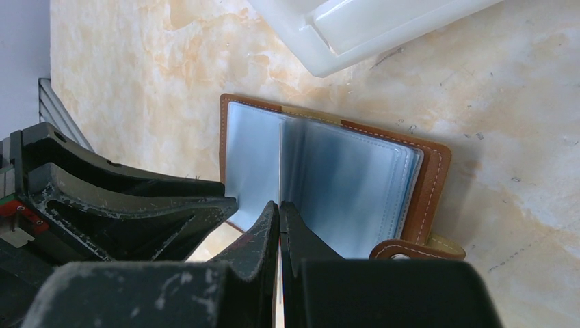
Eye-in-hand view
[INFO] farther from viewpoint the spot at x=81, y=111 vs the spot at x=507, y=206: The spot at x=81, y=111.
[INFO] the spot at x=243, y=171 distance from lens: 20.9 cm.
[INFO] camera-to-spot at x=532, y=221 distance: 11.9 cm.
